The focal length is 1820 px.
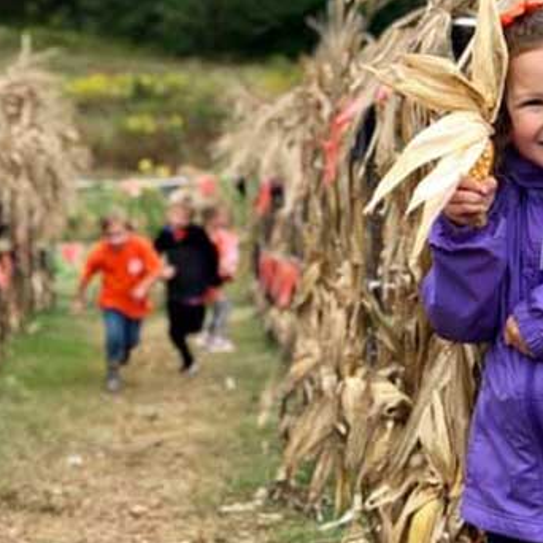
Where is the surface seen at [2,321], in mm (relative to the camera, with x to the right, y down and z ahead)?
(-1920, 356, 13029)

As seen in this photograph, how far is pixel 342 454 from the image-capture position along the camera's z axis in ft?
21.1

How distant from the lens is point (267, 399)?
334 inches

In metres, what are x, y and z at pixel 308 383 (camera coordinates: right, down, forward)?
(0.16, 0.47, 7.64)

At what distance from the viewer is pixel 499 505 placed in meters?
2.96

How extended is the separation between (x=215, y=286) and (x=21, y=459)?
4220 millimetres

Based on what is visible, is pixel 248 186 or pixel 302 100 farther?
pixel 248 186

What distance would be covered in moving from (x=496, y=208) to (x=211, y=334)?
1093cm

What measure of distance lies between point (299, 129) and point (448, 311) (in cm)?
827

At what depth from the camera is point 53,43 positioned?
1513 inches

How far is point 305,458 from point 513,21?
13.0 feet

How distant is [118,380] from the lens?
1148cm

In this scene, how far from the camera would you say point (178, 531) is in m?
6.75

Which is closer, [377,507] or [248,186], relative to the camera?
[377,507]

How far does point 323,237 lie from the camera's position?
288 inches

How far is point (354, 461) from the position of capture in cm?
582

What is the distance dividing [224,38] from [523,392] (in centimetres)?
3632

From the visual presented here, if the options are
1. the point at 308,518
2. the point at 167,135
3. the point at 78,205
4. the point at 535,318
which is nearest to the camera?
the point at 535,318

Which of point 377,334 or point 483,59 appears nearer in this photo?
point 483,59

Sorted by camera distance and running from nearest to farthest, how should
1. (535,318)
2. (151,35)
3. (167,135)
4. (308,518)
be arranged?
(535,318)
(308,518)
(167,135)
(151,35)

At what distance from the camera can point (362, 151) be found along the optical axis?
645cm

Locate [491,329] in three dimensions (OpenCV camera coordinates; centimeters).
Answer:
(37, 10, 303)

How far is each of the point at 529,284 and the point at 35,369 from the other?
9.60 metres
